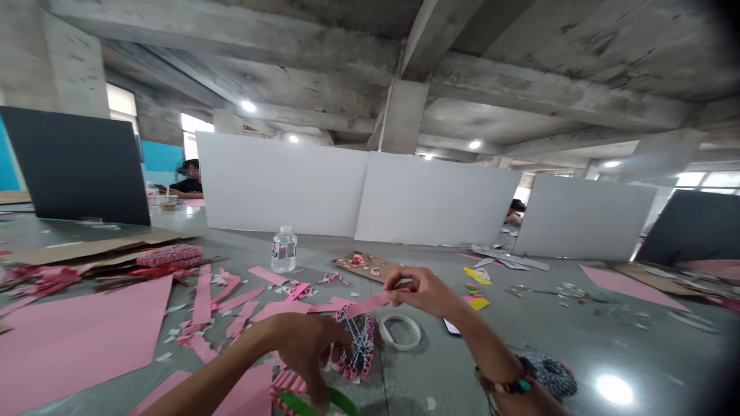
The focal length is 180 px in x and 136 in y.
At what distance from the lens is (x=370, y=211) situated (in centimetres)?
94.1

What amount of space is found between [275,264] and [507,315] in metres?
0.74

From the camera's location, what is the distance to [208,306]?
436 mm

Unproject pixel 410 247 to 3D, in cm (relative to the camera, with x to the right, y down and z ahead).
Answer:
(20.6, 29.6, 100.4)

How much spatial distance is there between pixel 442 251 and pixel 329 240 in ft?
2.02

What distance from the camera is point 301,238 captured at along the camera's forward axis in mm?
989

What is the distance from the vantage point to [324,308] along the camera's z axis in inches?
17.98

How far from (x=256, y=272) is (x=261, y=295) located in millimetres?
145

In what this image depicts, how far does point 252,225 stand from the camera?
3.326 ft

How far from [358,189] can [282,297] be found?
0.62 m

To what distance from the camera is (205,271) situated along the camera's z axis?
23.26 inches

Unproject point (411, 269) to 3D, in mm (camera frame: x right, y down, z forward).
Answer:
(62, 132, 291)

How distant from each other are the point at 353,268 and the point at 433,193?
0.62m

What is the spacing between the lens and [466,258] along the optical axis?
3.056ft

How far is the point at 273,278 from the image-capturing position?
0.57 metres

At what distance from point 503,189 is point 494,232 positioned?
350 millimetres

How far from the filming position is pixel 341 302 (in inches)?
19.27

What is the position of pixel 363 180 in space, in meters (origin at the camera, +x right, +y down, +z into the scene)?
(-0.047, -0.175, 0.885)
